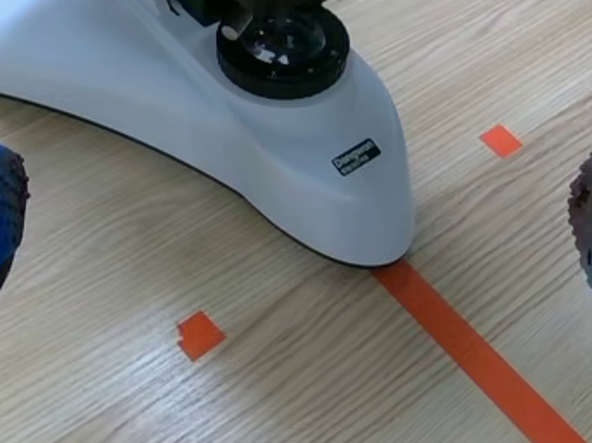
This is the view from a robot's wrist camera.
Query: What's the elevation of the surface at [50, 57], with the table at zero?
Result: 47mm
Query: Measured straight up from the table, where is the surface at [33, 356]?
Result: 0mm
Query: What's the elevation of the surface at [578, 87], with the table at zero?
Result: 0mm
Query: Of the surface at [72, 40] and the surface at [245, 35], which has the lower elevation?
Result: the surface at [72, 40]
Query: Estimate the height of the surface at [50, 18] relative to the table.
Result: 55mm
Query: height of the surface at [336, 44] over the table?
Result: 86mm
